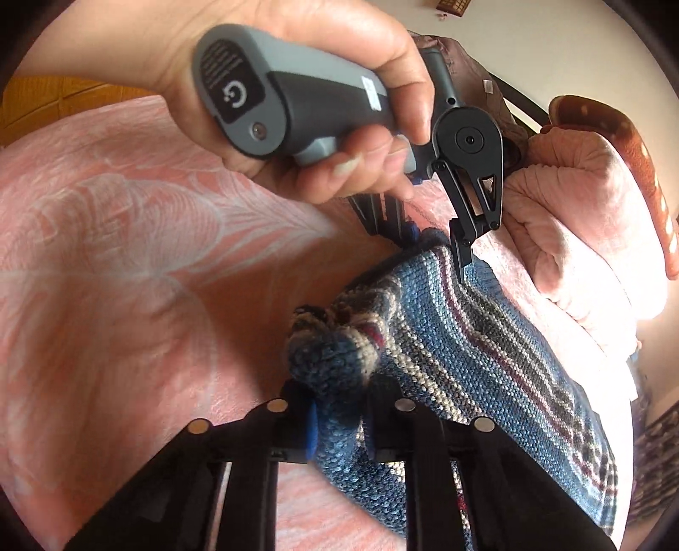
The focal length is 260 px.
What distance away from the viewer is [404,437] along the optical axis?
70 millimetres

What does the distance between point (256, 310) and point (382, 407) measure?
0.292 feet

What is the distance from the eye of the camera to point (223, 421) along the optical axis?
98mm

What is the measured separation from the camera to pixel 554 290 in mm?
371

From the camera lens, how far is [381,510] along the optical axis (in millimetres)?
91

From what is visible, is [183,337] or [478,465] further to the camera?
[183,337]

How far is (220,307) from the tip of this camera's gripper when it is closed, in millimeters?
71

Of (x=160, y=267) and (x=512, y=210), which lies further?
(x=512, y=210)

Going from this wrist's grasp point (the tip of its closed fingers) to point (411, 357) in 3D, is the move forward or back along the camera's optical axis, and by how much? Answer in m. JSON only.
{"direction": "forward", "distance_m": 0.021}

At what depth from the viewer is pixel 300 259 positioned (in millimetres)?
178

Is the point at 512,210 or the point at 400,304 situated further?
the point at 512,210

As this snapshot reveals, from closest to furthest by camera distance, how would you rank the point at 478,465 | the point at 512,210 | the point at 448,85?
the point at 478,465 → the point at 448,85 → the point at 512,210

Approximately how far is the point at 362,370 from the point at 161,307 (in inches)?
4.12

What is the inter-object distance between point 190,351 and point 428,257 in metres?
0.165

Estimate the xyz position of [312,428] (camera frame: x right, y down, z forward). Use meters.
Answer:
(-0.009, 0.045, 0.076)

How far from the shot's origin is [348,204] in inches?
9.92

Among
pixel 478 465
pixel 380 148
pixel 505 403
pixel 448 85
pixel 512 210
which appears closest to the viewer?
pixel 478 465

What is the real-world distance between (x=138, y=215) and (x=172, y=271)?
0.062m

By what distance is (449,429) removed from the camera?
7.0 centimetres

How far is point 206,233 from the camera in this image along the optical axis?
15.5cm

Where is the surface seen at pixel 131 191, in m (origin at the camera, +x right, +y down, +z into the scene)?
(-0.162, -0.076, 0.145)

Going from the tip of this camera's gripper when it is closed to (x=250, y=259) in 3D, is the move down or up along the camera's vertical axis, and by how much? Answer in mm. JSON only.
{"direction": "up", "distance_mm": 56}

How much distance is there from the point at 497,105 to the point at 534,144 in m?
0.149

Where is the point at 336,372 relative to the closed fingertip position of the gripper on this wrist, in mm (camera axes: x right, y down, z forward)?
(-2, -7, -41)

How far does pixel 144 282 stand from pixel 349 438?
132mm

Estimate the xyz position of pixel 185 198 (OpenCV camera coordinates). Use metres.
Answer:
(-0.117, -0.069, 0.165)

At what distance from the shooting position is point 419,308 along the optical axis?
16.8 cm
